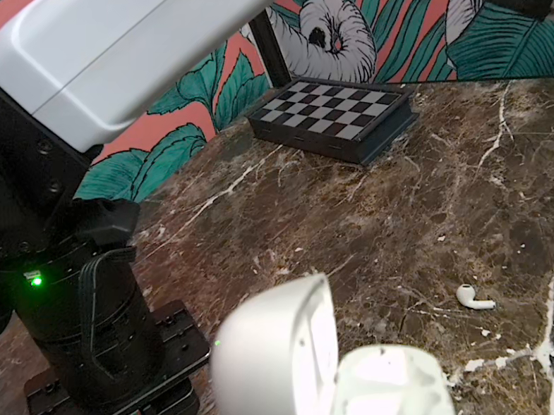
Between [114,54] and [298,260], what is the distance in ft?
1.103

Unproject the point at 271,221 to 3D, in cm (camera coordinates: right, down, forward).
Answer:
(-0.1, 1.5, 59.2)

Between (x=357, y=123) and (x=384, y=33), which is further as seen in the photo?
(x=384, y=33)

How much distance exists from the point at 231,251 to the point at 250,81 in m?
0.471

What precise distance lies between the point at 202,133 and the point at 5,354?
1.397ft

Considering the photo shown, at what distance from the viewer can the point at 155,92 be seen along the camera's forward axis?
22.3cm

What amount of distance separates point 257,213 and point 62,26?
0.420 m

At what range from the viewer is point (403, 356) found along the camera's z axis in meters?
0.086

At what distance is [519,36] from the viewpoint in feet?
2.158

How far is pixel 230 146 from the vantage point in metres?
0.795

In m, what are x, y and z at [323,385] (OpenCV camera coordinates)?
(0.008, 0.028, 0.082)

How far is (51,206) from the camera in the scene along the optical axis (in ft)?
0.779

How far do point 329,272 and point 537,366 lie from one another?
0.713ft

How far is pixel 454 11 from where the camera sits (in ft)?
2.303

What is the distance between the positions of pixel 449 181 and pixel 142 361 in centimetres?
35.1

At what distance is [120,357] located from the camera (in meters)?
0.305

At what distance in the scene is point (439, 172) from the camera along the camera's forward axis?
0.531 metres

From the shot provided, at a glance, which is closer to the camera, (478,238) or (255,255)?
(478,238)

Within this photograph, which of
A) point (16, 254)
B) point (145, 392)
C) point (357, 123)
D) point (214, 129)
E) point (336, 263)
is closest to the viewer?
point (16, 254)

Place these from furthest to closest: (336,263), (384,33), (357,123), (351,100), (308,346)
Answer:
(384,33)
(351,100)
(357,123)
(336,263)
(308,346)

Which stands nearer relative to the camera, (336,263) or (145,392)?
(145,392)

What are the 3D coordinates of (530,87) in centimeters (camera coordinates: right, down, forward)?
(34.7, -15.5, 58.9)

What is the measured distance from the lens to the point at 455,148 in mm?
554
